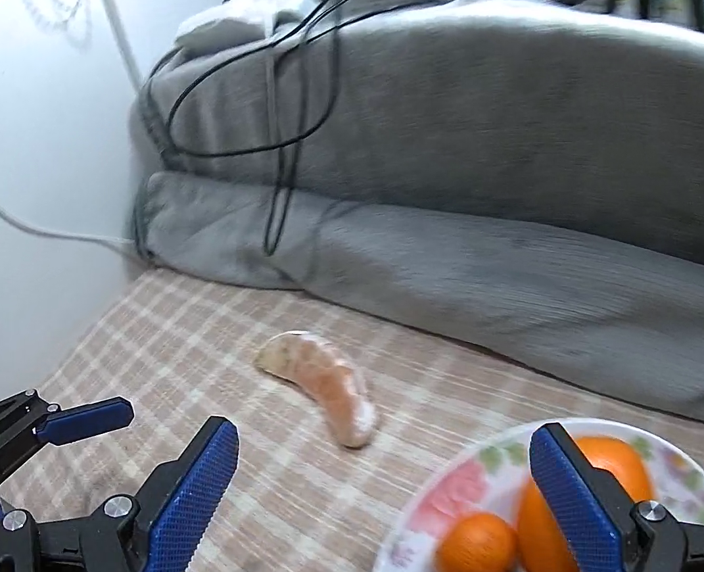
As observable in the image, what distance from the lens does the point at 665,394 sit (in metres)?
0.18

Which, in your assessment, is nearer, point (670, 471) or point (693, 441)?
point (670, 471)

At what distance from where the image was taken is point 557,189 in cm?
21.6

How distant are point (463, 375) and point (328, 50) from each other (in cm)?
23.4

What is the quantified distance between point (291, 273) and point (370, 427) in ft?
0.51

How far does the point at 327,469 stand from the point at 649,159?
25.6 centimetres

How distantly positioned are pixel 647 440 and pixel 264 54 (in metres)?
0.35

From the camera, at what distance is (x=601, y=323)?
20.4 cm

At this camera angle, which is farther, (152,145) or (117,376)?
(152,145)

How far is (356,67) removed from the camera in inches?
9.41

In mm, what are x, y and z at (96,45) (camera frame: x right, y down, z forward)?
(-295, -278, 332)

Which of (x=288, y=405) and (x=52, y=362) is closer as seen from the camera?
(x=288, y=405)

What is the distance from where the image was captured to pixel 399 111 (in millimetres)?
245

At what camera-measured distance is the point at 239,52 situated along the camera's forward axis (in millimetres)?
292

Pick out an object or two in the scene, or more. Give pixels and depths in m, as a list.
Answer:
- plate (442, 491): 0.168 m
- segment (322, 381): 0.254 m
- large orange (544, 546): 0.117 m

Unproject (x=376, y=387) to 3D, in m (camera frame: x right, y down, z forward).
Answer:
(0.016, 0.066, 0.259)

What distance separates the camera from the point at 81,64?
0.33m

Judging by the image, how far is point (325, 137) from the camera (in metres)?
0.30
